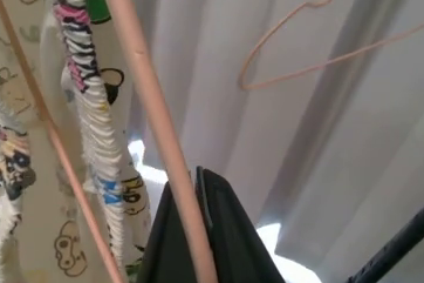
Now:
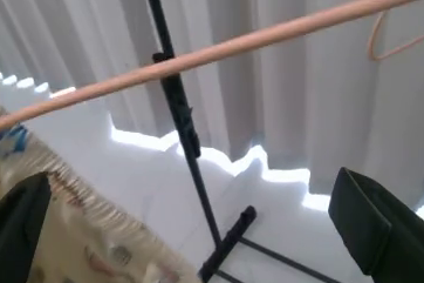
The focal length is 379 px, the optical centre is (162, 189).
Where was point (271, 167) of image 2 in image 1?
[145, 169]
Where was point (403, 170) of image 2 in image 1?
[252, 195]
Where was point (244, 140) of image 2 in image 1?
[125, 138]
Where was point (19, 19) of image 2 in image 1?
out of view
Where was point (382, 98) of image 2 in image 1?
[247, 128]
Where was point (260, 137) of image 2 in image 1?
[141, 140]
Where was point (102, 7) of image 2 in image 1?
out of view
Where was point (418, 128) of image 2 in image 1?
[270, 161]
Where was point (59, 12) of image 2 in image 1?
out of view
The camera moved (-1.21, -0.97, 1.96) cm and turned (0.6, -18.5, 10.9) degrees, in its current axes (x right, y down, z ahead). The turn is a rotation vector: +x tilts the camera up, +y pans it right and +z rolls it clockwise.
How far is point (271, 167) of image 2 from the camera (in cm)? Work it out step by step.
Same point in image 1: (145, 169)
Lens distortion: small
Without the rotation = (145, 169) rotated by (-0.6, 18.5, -10.9) degrees = (266, 164)
Disparity in x = 266 - 271 = -5 px, too small to triangulate
Estimated depth ~ 137.3 cm
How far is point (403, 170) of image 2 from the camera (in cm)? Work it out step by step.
Same point in image 1: (252, 195)
Lens distortion: small
Without the rotation = (252, 195) rotated by (-0.6, 18.5, -10.9) degrees = (397, 168)
Disparity in x = 397 - 403 = -6 px, too small to triangulate
Estimated depth ~ 102.9 cm
